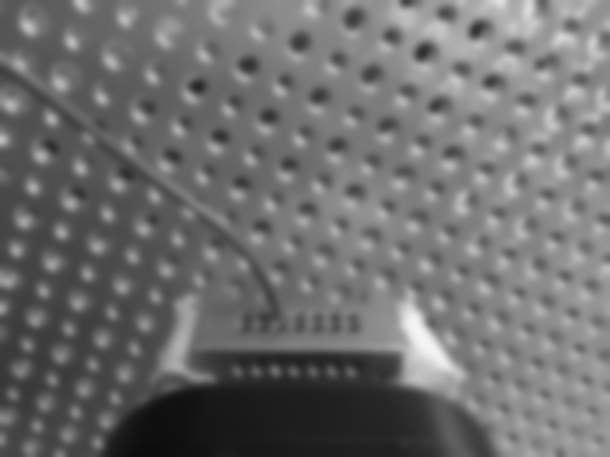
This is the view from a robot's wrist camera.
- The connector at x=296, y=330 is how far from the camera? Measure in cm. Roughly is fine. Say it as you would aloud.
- twelve centimetres
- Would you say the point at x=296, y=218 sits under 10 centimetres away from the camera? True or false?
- false
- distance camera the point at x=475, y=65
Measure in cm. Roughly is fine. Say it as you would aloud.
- twenty-one centimetres
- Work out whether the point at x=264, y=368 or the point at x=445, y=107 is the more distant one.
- the point at x=445, y=107
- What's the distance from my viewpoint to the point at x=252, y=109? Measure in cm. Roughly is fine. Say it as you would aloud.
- twenty-one centimetres
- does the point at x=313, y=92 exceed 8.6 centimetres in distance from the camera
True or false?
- true
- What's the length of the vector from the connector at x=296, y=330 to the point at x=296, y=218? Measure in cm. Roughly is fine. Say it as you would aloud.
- eleven centimetres
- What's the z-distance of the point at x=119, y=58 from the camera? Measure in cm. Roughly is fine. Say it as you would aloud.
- twenty centimetres
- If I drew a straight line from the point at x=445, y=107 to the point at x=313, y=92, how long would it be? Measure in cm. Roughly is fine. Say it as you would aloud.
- five centimetres
